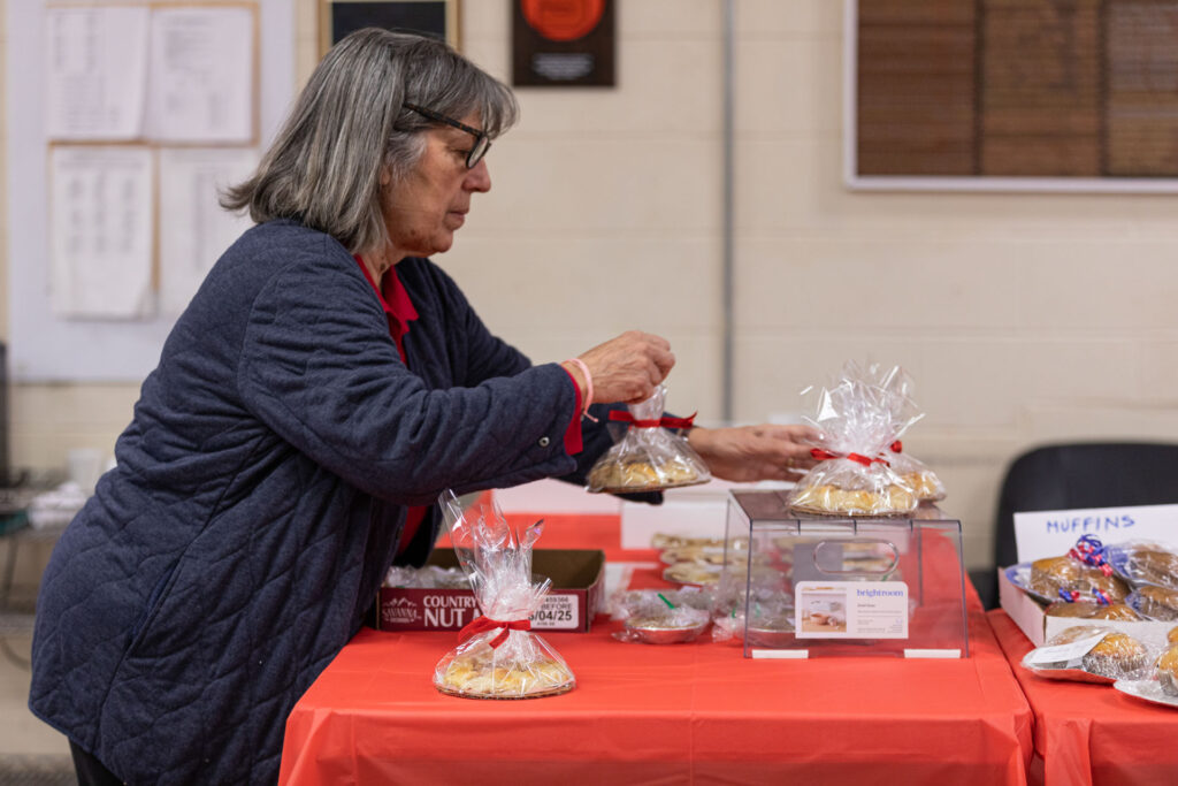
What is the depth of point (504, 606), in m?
3.646
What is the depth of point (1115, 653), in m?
3.613
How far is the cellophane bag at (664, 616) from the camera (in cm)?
383.4
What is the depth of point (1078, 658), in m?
3.624
